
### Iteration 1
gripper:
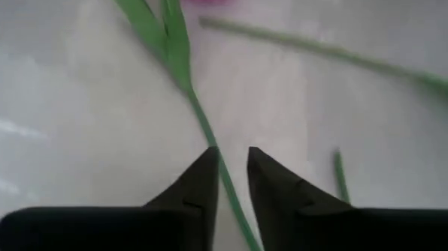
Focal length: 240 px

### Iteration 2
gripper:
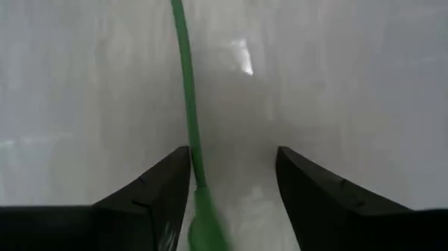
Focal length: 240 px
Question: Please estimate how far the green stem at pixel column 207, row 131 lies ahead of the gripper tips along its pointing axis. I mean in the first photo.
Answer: The along-axis distance from the fingertips to the green stem at pixel column 207, row 131 works out to 4.5 cm.

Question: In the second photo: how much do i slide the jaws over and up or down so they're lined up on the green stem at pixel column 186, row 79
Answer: The in-plane displacement between the gripper axis and the green stem at pixel column 186, row 79 amounts to 2.0 cm to the left and 3.6 cm up.

